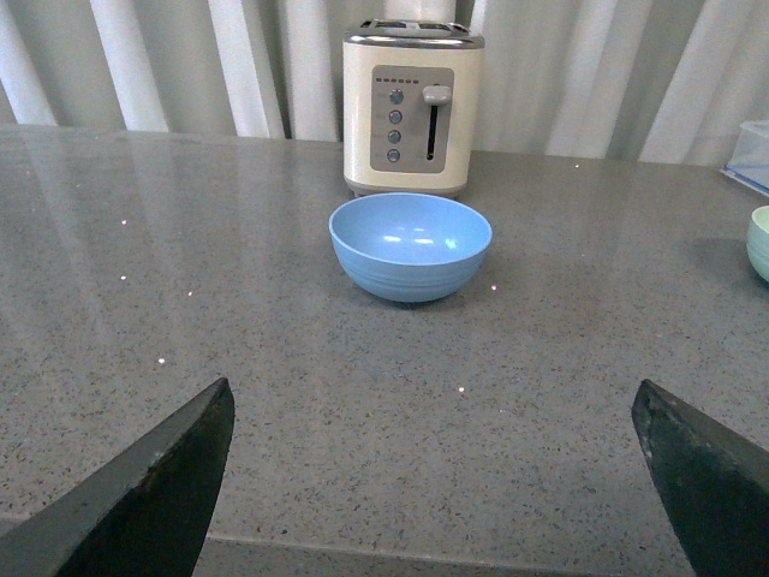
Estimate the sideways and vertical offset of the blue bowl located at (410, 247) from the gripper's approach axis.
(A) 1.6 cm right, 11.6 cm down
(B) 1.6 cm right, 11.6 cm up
(A)
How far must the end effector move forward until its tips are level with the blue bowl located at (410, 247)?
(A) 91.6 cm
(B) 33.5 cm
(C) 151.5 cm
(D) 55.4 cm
(B)
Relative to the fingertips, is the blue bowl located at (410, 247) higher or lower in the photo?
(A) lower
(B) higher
(B)
